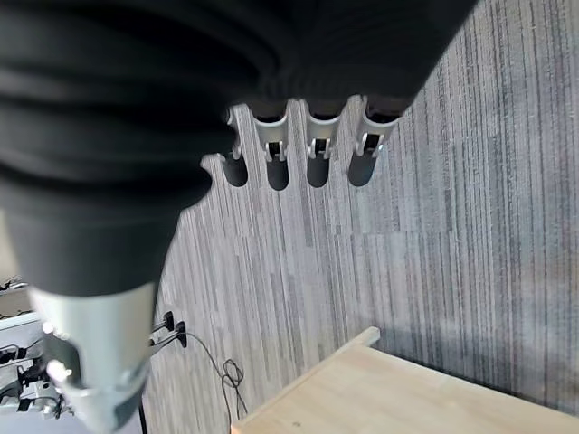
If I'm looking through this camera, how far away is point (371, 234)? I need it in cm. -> Around 73.5 cm.
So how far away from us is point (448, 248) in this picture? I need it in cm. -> Around 60.6 cm.
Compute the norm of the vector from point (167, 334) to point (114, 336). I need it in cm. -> Around 182.2 cm.
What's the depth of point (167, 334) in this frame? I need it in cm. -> Around 169.2 cm.
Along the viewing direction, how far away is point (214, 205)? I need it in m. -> Around 1.293 m.
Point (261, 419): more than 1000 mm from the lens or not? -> No.
